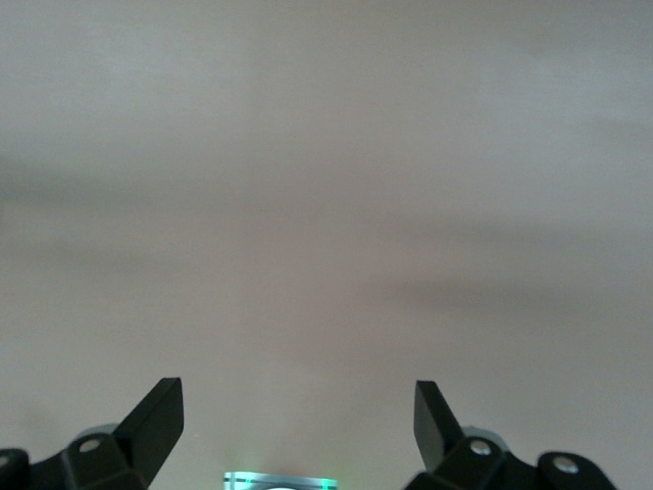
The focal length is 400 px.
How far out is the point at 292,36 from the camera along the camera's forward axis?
1.575 ft

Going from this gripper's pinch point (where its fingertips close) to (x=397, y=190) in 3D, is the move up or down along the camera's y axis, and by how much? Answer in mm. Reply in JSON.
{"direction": "up", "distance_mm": 135}

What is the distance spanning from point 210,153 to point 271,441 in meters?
0.47

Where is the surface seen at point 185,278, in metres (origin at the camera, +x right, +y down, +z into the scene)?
(-0.209, 0.046, 0.572)

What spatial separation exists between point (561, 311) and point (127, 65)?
685mm

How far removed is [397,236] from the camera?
1.804 feet

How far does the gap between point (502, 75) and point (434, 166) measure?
5.41 inches

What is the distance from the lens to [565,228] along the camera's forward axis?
0.54 metres

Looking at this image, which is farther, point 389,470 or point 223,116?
point 389,470

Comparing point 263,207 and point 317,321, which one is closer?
point 263,207

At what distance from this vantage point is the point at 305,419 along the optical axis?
25.13 inches

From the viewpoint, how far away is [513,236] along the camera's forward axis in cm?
54.7

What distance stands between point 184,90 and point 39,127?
0.663 feet

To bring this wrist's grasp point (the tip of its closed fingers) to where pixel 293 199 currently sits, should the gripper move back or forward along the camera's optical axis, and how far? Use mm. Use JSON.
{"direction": "forward", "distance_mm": 373}

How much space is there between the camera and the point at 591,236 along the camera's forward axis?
0.55 m

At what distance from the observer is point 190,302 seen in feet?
1.91

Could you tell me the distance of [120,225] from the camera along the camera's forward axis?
55.0 cm

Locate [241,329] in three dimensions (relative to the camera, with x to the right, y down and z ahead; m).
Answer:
(-0.132, 0.124, 0.594)

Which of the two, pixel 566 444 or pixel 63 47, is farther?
pixel 566 444

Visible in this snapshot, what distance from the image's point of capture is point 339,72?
1.611 ft

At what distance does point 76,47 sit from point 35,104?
0.09 metres

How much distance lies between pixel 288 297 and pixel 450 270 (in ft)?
0.78

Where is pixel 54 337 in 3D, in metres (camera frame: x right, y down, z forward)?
(-0.423, 0.140, 0.602)

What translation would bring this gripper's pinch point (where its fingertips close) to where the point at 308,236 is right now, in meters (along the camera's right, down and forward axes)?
(-0.018, -0.074, 0.388)

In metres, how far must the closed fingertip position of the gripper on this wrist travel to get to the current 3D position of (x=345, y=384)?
0.48
